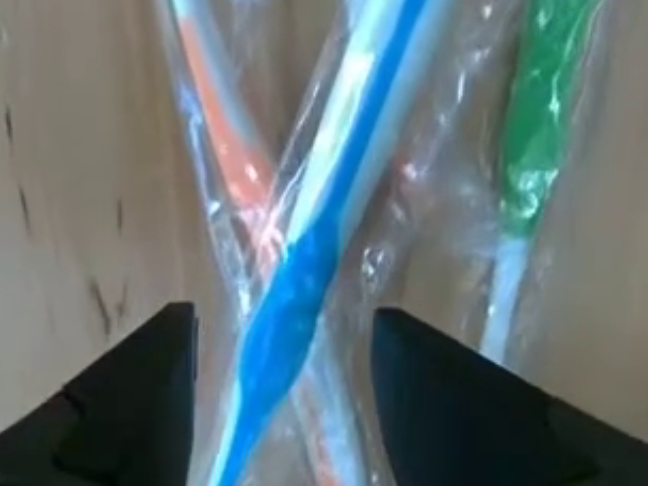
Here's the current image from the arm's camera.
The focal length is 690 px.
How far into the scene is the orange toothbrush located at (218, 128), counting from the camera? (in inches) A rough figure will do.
5 inches
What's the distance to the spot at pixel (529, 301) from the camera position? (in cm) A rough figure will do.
16 centimeters
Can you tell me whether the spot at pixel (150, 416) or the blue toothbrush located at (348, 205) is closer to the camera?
the spot at pixel (150, 416)
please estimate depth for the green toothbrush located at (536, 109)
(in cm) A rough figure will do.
14 centimeters
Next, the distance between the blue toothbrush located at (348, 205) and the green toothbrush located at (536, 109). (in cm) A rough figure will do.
5 centimeters
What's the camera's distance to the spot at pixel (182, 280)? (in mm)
140 millimeters
